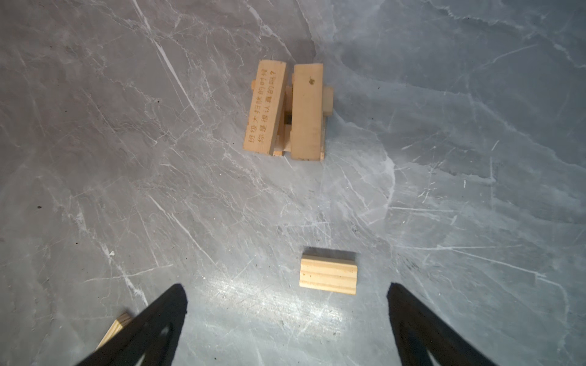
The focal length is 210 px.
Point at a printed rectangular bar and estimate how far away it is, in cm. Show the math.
Pixel: (263, 116)
Edge pixels: (257, 152), (274, 61)
Size in pixels = √((274 − 257)² + (152 − 61)²) = 93 px
Actual size ≈ 7.5 cm
Distance from the camera = focal length × actual size / size in pixels = 210 × 7.5 / 93 = 16.9 cm
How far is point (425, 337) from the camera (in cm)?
7.0
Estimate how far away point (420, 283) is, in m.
0.219
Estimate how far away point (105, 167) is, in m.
0.284
